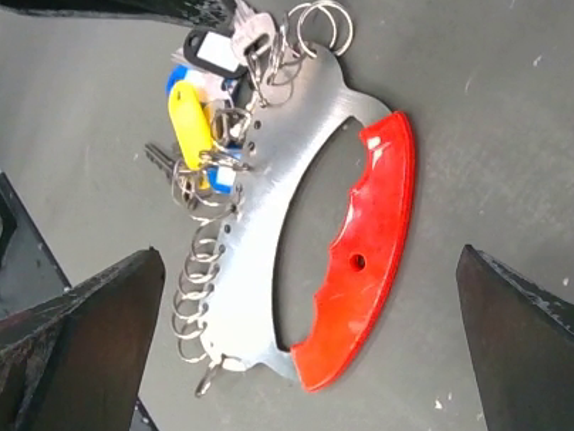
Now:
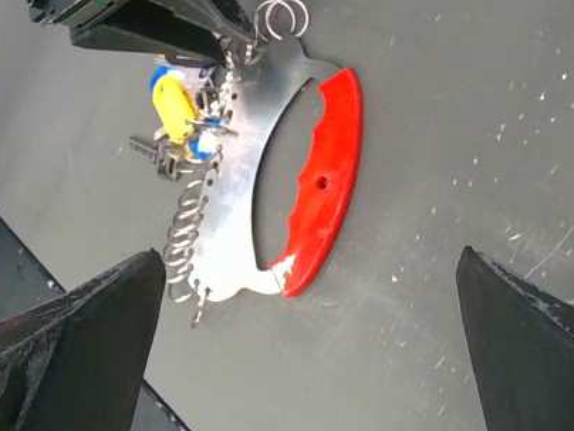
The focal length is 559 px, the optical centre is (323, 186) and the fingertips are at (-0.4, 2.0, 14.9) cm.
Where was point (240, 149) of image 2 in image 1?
[262, 193]
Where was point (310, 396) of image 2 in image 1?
out of view
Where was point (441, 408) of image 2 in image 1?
out of view
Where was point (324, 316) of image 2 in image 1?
[350, 423]
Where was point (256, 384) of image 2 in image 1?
out of view
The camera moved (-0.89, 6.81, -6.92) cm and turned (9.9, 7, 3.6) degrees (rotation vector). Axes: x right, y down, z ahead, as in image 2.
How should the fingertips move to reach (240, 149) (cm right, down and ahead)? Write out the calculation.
In image 1: (262, 193)
Lens distortion: small
Without the rotation = (262, 193) rotated by (-9.9, -7, -3.6) degrees = (193, 298)
Disparity in y = 298 − 149 = 149 px
Pixels from centre = 298 − 186 = 112 px
Depth = (focal length × move down − pixels from centre × move ahead) / disparity = (559 × 6.81 − 112 × (-6.92)) / 149 = (3806.79 − (-775.04)) / 149 = 4581.83 / 149 = 30.8 cm
Right of the camera = (x − centre x) × depth / focal length = (240 − 323) × 30.8 / 559 = -4.6 cm
Down from the camera = (y − centre y) × depth / focal length = (149 − 186) × 30.8 / 559 = -2.0 cm
Offset = (right, down, depth) − fingertips = (-4.6, -2.0, 30.8) − (-0.4, 2.0, 14.9) = (-4.2, -4.0, 15.9) cm
Would the fingertips close on that exact spot? no
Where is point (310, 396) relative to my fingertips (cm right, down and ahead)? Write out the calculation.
In image 1: out of view, so can't triangulate
Estimated depth ≈ 27.0 cm
Right of the camera = (x − centre x) × depth / focal length = (310 − 323) × 27.0 / 559 = -0.6 cm
Down from the camera = (y − centre y) × depth / focal length = (396 − 186) × 27.0 / 559 = 10.1 cm
Offset = (right, down, depth) − fingertips = (-0.6, 10.1, 27.0) − (-0.4, 2.0, 14.9) = (-0.2, 8.1, 12.1) cm
Would the fingertips close on that exact spot? no
